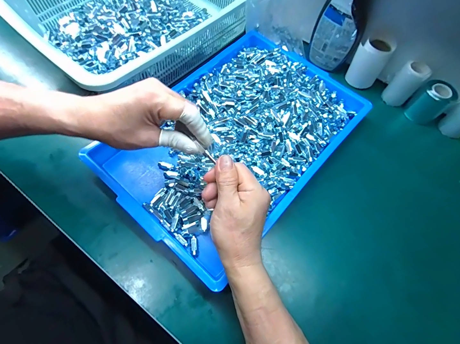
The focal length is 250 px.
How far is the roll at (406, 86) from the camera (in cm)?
49.5
